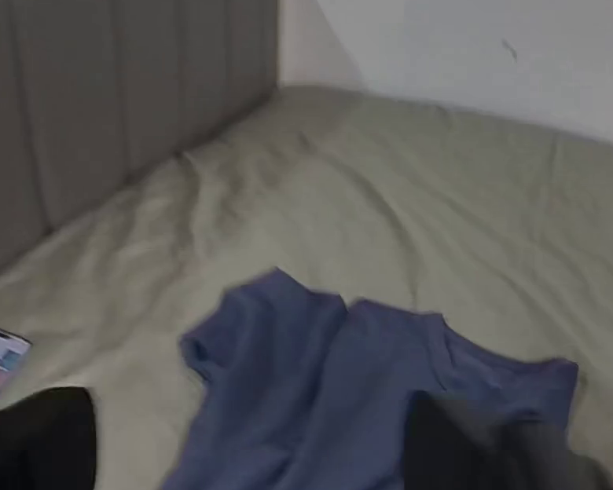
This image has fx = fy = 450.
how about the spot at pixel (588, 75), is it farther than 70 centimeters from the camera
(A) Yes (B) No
A
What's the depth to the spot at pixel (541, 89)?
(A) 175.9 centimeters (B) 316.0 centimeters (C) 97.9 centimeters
C
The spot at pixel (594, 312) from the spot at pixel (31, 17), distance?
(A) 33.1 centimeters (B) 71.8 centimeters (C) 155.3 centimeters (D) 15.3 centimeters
B
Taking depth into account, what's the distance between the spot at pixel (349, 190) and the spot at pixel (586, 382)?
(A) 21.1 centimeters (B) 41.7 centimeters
B
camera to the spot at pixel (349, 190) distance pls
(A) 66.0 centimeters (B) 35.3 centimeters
A
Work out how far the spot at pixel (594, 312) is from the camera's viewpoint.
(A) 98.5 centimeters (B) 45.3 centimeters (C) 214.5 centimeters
B
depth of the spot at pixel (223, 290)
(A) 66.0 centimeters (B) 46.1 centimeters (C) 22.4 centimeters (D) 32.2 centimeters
B
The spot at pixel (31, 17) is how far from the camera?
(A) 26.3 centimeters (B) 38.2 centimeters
B
